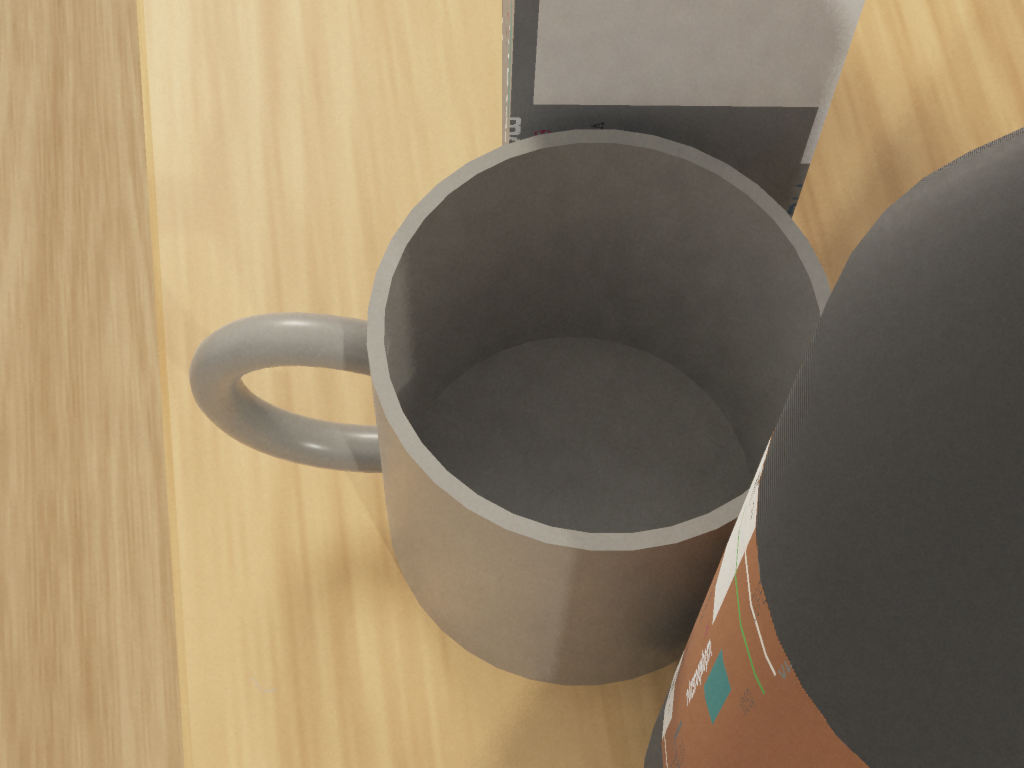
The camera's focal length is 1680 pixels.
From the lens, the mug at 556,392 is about 37 cm away.
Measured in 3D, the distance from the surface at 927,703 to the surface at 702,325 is 19 cm.
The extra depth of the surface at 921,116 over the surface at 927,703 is 25 cm.
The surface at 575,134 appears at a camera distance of 31 cm.
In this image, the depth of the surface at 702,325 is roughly 35 cm.
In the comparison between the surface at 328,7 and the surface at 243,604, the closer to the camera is the surface at 243,604.
